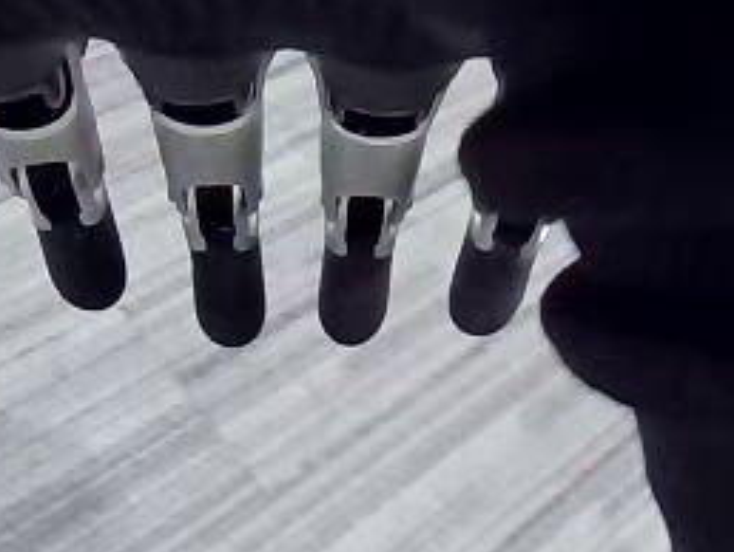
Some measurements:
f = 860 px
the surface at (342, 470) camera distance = 0.684 meters
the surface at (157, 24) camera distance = 0.085 meters
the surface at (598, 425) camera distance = 0.786 meters
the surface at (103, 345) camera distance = 0.684 meters
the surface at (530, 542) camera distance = 0.698 meters
